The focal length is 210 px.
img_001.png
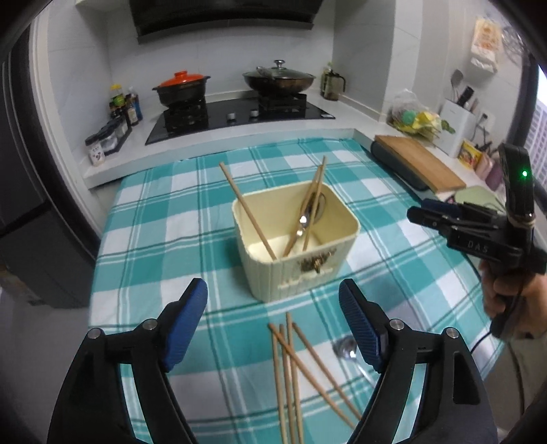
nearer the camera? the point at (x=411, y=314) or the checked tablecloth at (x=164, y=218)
the point at (x=411, y=314)
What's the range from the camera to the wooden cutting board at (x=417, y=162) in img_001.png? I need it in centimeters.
51.6 centimetres
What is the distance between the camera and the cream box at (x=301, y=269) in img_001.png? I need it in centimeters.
27.2 centimetres
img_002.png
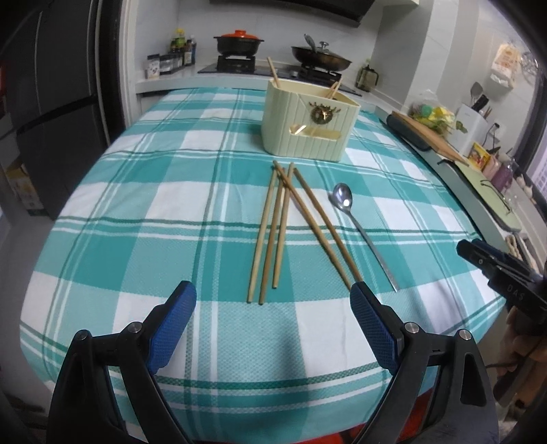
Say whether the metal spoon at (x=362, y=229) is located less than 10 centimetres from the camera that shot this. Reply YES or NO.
NO
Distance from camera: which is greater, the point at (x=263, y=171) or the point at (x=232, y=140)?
the point at (x=232, y=140)
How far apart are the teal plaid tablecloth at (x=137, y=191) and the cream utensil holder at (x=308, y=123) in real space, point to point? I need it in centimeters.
29.1 centimetres
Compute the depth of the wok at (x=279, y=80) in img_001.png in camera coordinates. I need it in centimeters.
66.6 centimetres
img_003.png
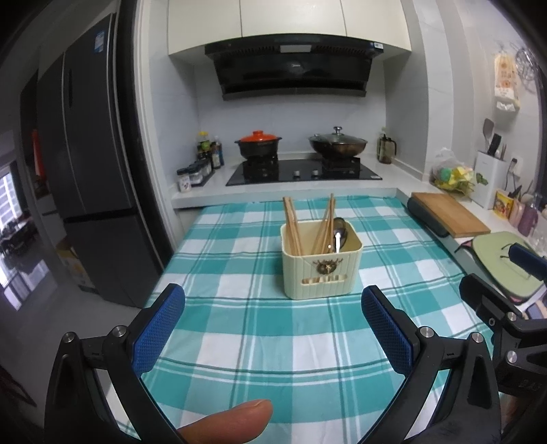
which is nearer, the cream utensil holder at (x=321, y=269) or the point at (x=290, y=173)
the cream utensil holder at (x=321, y=269)
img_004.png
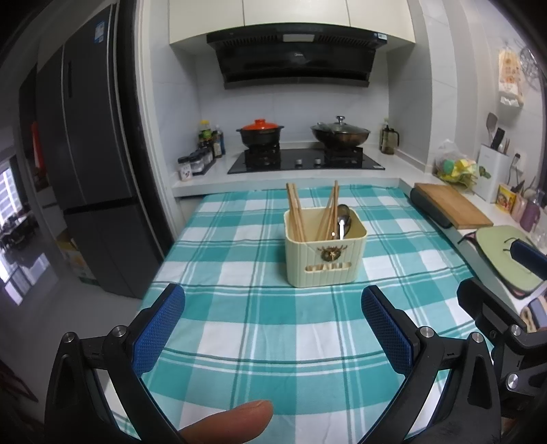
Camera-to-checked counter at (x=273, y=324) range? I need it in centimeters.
36.6 centimetres
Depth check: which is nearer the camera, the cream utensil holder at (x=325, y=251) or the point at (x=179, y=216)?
the cream utensil holder at (x=325, y=251)
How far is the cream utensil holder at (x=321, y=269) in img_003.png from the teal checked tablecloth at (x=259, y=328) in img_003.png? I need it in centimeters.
16.7 centimetres
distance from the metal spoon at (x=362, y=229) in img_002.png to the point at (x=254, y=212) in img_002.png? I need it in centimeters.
15.0 centimetres
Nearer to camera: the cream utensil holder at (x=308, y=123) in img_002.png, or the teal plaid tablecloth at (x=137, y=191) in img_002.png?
the teal plaid tablecloth
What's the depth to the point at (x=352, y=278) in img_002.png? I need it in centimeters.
21.9 centimetres
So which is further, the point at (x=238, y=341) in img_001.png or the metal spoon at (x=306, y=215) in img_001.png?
the metal spoon at (x=306, y=215) in img_001.png
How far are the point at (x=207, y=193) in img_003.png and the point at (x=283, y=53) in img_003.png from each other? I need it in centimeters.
84.1 centimetres
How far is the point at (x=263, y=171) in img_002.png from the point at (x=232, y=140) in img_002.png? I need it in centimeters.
11.7 centimetres
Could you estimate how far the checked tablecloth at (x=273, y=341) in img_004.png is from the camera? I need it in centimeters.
33.4 centimetres
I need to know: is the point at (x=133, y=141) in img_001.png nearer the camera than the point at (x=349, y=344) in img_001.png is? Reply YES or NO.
NO
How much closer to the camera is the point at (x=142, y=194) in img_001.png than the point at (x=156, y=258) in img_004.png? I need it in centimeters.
50.7 centimetres
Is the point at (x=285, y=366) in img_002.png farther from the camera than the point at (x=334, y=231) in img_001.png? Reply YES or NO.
NO
